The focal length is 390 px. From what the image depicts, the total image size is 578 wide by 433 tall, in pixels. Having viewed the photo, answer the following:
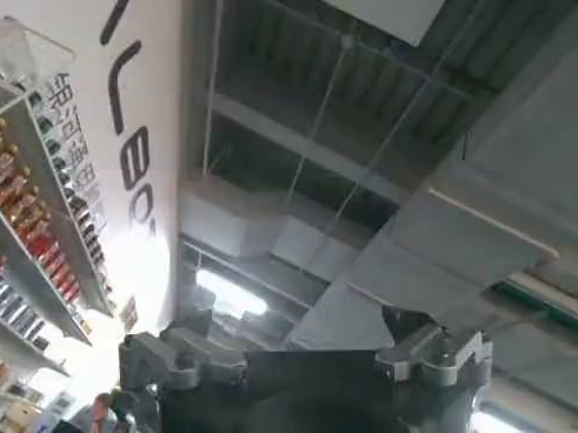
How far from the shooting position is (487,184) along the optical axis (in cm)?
245.2

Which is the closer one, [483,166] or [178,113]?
[483,166]

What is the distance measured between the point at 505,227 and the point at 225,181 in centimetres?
382.8

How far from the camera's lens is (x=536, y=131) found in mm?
2060

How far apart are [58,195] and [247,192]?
350.4 centimetres

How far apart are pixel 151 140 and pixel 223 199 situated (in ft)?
5.718

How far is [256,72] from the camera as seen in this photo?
417.5 cm

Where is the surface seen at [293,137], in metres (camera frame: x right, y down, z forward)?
(0.044, -0.779, 3.858)

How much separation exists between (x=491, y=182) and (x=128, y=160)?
2994 millimetres

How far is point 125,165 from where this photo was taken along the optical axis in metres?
3.600

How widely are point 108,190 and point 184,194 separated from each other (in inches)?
79.14

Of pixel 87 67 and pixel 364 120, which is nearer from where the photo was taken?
pixel 87 67

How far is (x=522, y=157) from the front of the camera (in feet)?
7.256

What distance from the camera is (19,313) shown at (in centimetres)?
260.0

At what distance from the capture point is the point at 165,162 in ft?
14.752

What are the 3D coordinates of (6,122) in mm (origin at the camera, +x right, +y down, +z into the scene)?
(-1214, -401, 1644)

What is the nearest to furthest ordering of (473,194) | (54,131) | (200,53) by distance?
(54,131) → (473,194) → (200,53)

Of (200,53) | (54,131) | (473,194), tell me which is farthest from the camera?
(200,53)

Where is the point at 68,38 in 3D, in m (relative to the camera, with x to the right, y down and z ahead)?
(-1.210, -0.978, 2.119)

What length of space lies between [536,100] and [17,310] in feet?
10.969

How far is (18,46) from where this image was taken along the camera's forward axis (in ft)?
5.650

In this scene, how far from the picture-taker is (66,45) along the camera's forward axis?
2123 mm
